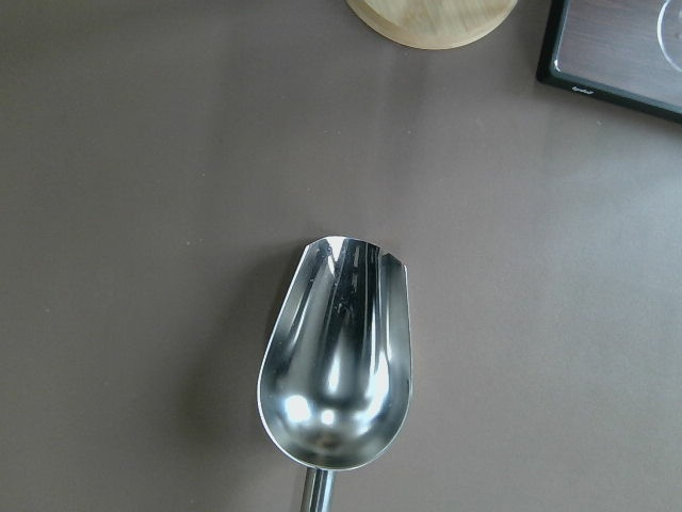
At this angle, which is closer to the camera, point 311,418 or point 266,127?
point 311,418

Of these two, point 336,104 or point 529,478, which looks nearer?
point 336,104

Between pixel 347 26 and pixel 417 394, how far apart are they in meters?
0.27

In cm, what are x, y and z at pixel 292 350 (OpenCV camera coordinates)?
(-3.3, 6.3, 32.2)

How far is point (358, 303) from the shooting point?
0.33 m

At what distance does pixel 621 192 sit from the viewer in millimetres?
375

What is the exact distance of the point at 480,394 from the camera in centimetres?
36.4

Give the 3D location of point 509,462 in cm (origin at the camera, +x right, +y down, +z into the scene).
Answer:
(12.5, 15.6, 36.9)

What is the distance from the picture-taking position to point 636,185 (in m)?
0.38

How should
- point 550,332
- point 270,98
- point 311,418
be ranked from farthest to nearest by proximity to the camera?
point 550,332
point 270,98
point 311,418

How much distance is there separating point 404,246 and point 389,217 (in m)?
0.02

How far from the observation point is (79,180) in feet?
1.06

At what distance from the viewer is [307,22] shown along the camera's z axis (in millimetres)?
341

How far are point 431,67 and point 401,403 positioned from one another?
236 mm

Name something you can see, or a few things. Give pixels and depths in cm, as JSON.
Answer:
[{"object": "silver scoop", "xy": [336, 356], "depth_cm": 32.5}]

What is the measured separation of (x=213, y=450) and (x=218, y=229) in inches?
6.00

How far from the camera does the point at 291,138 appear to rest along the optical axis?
341 millimetres

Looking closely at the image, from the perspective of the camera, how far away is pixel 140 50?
0.33 m
